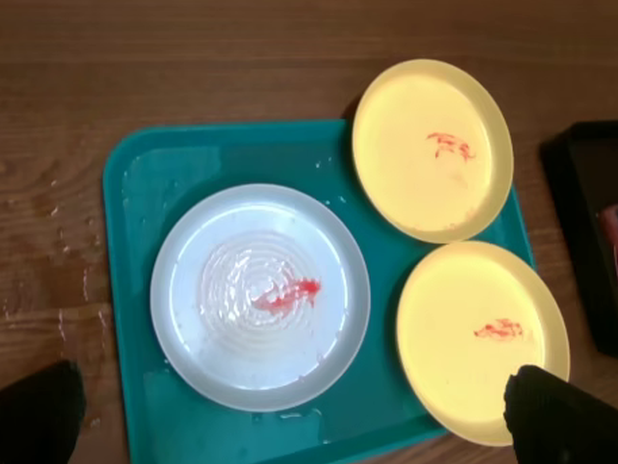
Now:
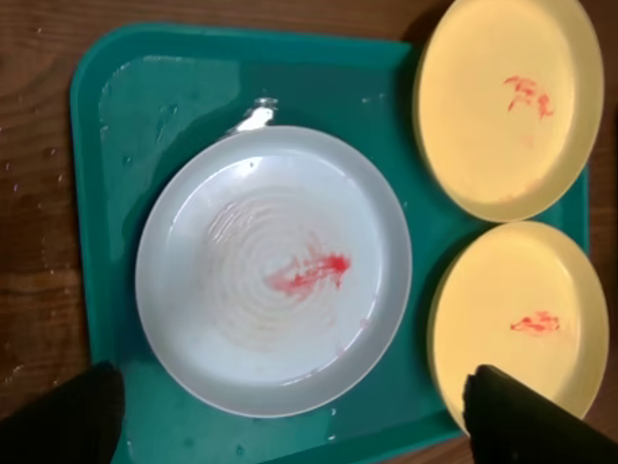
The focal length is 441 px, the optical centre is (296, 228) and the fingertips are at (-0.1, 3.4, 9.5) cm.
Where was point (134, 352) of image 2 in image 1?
[152, 364]
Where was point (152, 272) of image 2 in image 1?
[162, 301]
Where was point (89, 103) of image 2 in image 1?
[116, 184]
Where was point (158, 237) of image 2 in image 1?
[165, 274]
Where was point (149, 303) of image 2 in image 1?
[162, 325]
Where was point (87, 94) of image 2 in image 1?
[114, 178]
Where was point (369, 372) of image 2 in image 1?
[345, 372]
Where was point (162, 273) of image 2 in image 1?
[170, 301]
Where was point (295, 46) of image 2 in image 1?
[258, 131]
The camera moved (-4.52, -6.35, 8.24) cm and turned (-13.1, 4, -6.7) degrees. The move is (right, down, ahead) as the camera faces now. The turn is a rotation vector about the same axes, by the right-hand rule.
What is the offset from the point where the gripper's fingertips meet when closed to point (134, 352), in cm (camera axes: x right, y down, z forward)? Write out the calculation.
Match in image 1: (152, 364)
Lens distortion: small
Corrected for the turn = (152, 364) rotated by (13.1, -4, 6.7) degrees = (114, 242)
Disparity in y = 242 − 352 = -110 px
Pixels from centre = 242 − 228 = 14 px
Depth = (focal length × move down − pixels from centre × move ahead) ÷ disparity = (441 × (-6.35) − 14 × 8.24) ÷ (-110) = (-2800.35 − 115.36) ÷ (-110) = -2915.71 ÷ (-110) = 26.5 cm
Right of the camera = (x − centre x) × depth ÷ focal length = (134 − 296) × 26.5 ÷ 441 = -9.7 cm
Down from the camera = (y − centre y) × depth ÷ focal length = (352 − 228) × 26.5 ÷ 441 = 7.5 cm
From the fingertips = (right, down, depth) − fingertips = (-9.7, 7.5, 26.5) − (-0.1, 3.4, 9.5) = (-9.6, 4.1, 17.0) cm
Would the fingertips close on that exact spot? no
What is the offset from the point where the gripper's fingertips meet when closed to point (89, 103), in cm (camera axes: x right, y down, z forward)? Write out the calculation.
Match in image 1: (116, 184)
Lens distortion: small
Corrected for the turn = (116, 184) rotated by (13.1, -4, 6.7) degrees = (80, 50)
Disparity in y = 50 − 103 = -53 px
Pixels from centre = 50 − 228 = -178 px
Depth = (focal length × move down − pixels from centre × move ahead) ÷ disparity = (441 × (-6.35) − (-178) × 8.24) ÷ (-53) = (-2800.35 − (-1466.72)) ÷ (-53) = -1333.63 ÷ (-53) = 25.2 cm
Right of the camera = (x − centre x) × depth ÷ focal length = (89 − 296) × 25.2 ÷ 441 = -11.8 cm
Down from the camera = (y − centre y) × depth ÷ focal length = (103 − 228) × 25.2 ÷ 441 = -7.1 cm
From the fingertips = (right, down, depth) − fingertips = (-11.8, -7.1, 25.2) − (-0.1, 3.4, 9.5) = (-11.7, -10.5, 15.7) cm
Would the fingertips close on that exact spot? no
